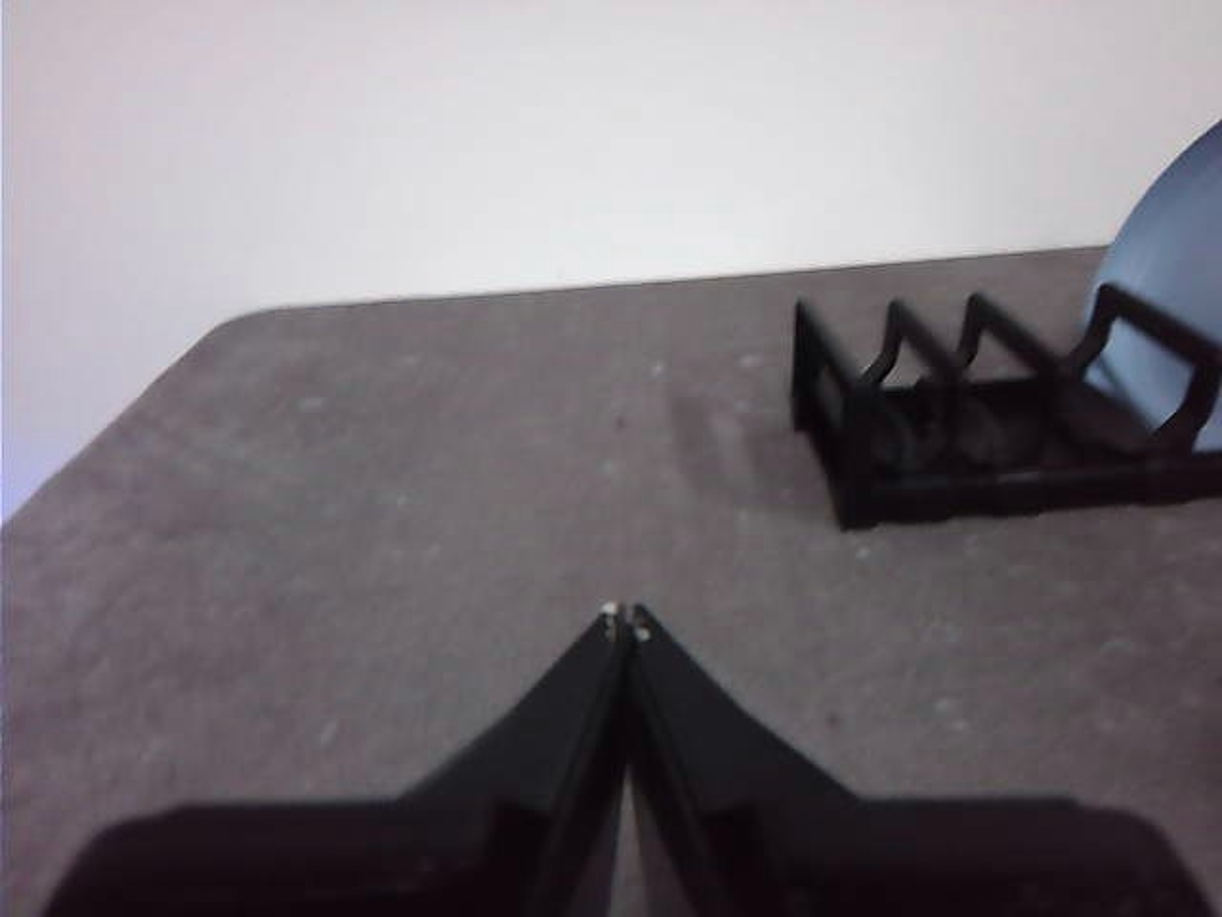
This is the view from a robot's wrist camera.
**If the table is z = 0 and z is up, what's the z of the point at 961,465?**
22 millimetres

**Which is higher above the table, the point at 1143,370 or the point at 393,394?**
the point at 1143,370

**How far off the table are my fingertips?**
155 millimetres

